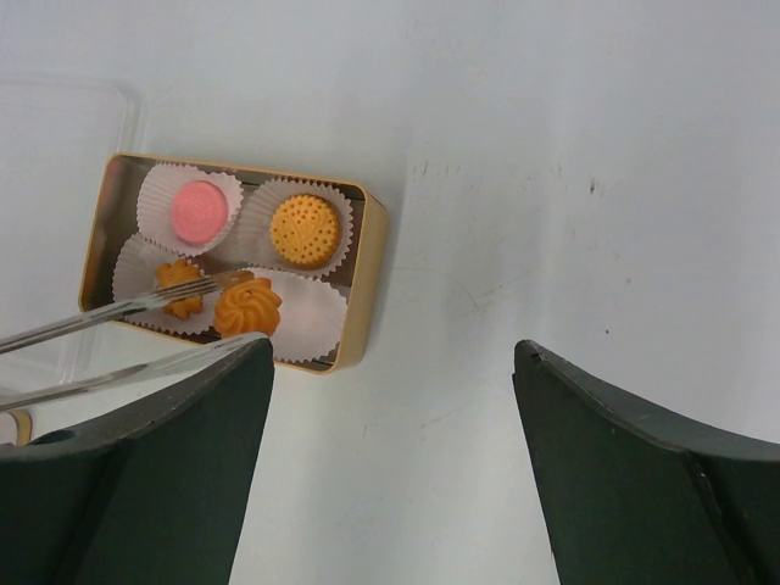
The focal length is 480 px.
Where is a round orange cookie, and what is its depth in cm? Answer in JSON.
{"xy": [305, 224], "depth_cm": 31.9}
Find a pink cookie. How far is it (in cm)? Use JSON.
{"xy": [199, 207], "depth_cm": 34.1}
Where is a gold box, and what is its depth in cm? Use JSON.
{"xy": [356, 277], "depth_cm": 27.8}
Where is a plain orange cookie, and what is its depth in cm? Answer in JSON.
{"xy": [177, 273], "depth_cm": 34.2}
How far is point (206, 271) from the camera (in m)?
0.34
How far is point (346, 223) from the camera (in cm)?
30.5
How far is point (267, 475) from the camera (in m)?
0.33
